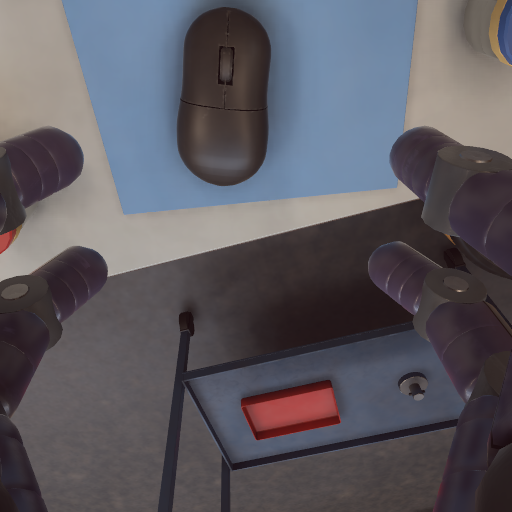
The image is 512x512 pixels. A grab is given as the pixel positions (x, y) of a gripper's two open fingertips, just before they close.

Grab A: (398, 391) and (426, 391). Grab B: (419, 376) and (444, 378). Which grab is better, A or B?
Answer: A

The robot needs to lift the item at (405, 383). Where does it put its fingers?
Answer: [[399, 392], [430, 381]]

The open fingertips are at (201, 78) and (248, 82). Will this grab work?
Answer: No

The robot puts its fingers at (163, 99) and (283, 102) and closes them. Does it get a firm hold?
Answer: Yes

